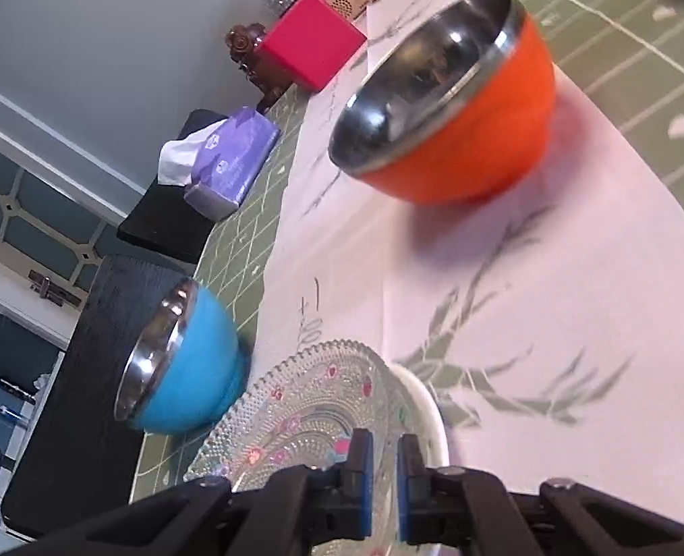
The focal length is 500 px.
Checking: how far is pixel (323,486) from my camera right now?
Approx. 9.7 cm
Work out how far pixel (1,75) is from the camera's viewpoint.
Approx. 108.7 cm
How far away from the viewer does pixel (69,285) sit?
Approx. 184.0 cm
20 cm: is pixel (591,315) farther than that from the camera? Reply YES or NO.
NO
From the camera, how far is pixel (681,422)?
Approx. 11.9 cm
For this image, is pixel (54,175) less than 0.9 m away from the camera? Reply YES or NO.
NO
